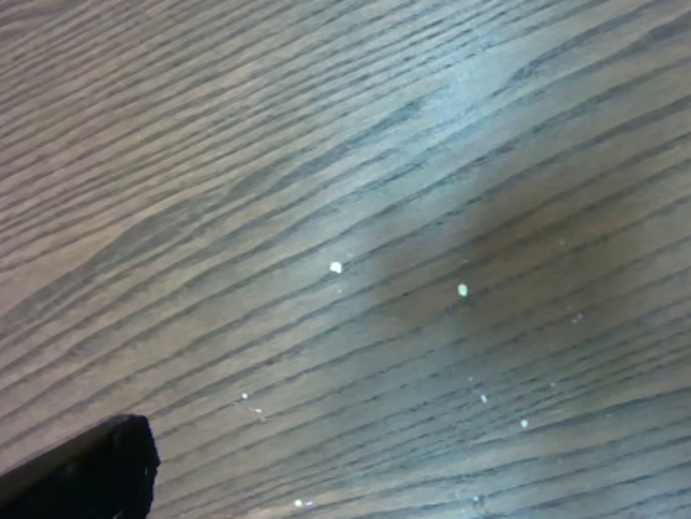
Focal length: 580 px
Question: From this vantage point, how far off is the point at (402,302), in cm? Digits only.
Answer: 20.6

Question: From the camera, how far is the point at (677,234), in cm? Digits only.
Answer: 17.9

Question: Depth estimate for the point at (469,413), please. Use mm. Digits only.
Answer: 207

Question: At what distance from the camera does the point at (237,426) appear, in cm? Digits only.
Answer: 23.1

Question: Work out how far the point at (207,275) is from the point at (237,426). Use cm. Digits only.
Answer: 5.9

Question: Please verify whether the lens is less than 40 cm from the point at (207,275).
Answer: yes

